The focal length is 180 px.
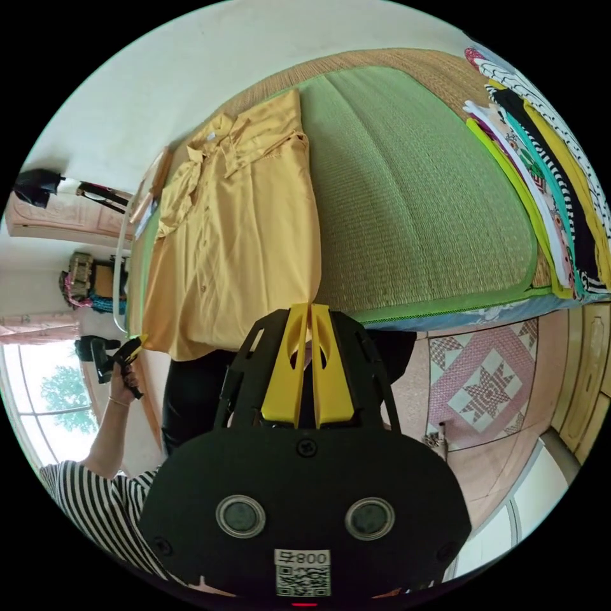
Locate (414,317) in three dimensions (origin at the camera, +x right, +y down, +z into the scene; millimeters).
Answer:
(168, 10, 259)

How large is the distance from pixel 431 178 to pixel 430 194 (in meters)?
0.043

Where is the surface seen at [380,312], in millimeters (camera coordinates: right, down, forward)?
(118, 1, 281)

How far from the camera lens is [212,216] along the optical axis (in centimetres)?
46.0

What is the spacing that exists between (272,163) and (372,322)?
46.4 centimetres

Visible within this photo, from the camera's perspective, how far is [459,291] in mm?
226

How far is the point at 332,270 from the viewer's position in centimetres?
31.6

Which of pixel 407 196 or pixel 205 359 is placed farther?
pixel 205 359

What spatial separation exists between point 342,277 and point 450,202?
0.848 ft

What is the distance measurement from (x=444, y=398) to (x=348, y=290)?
1053 mm

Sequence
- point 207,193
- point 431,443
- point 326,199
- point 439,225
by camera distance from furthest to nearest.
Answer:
point 431,443 > point 207,193 > point 326,199 > point 439,225

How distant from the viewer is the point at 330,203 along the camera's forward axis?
319 mm

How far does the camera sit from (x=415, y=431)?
0.880 m

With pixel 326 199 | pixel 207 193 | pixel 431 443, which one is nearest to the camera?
pixel 326 199

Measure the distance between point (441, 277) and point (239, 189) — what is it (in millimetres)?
542

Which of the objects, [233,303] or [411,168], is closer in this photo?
[411,168]

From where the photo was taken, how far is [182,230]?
0.545m

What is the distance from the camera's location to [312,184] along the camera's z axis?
33.5 centimetres

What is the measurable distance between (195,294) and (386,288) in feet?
1.667

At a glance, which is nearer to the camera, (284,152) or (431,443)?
(284,152)

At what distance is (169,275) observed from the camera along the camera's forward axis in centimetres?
56.3

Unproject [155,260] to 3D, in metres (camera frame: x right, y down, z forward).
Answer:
(-0.680, -0.227, 0.597)

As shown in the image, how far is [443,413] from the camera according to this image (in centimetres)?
80.0
